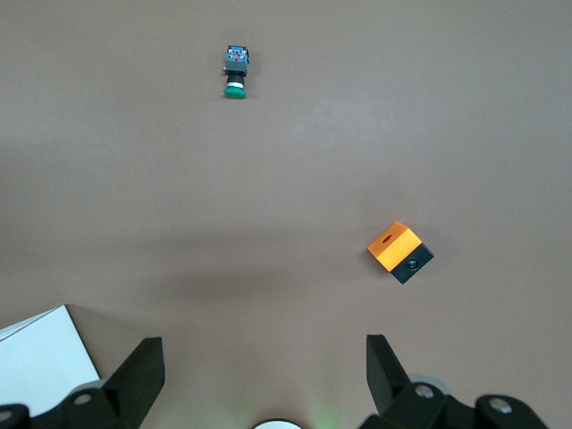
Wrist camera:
Tell me the along-axis distance from the gripper's tips to the orange block @ 398,240. Tell me briefly.
About 38.9 cm, forward only.
Please report the left/right offset of the orange block @ 398,240 from the gripper. Tell me briefly.
From here, 19.1 cm to the right.
